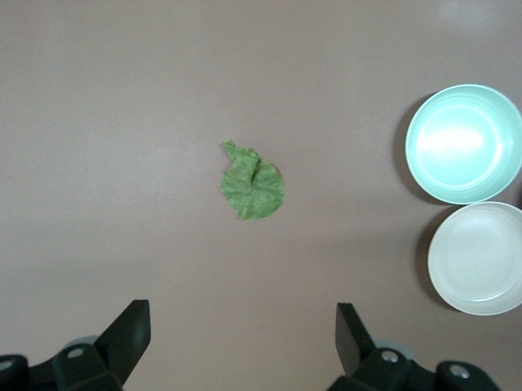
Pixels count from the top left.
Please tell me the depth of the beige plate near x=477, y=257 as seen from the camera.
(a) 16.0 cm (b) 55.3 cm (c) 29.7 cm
(b) 55.3 cm
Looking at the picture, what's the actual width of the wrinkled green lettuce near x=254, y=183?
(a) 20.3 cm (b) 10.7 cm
(b) 10.7 cm
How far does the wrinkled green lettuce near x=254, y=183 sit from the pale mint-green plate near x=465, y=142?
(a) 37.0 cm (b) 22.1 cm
(a) 37.0 cm
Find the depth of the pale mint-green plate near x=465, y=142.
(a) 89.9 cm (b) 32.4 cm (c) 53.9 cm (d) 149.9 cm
(c) 53.9 cm
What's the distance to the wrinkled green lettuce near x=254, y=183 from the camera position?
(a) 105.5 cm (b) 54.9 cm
(b) 54.9 cm
